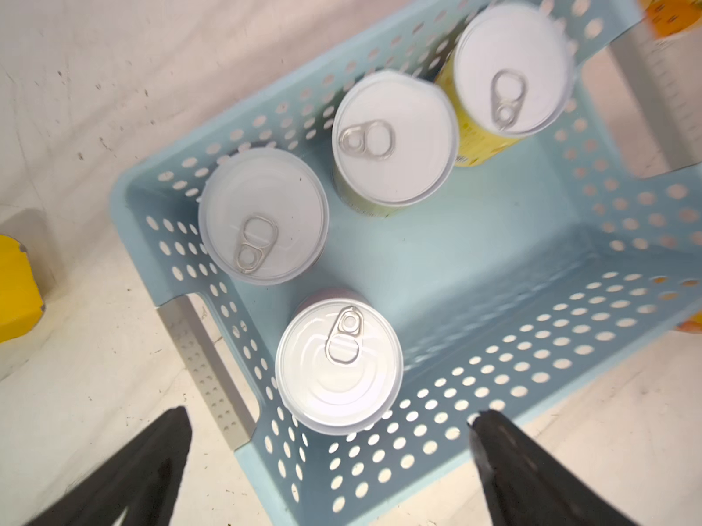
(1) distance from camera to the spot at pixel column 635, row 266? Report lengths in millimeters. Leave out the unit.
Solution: 219
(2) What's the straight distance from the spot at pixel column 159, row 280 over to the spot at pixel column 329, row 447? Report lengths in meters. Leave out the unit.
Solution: 0.159
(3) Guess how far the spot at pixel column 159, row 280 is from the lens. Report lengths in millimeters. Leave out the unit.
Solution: 144
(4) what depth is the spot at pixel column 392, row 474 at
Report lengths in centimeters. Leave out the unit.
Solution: 17.0
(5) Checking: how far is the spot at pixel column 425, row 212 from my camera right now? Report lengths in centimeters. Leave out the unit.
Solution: 24.2
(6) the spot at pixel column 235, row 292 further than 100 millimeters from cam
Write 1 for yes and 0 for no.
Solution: 1
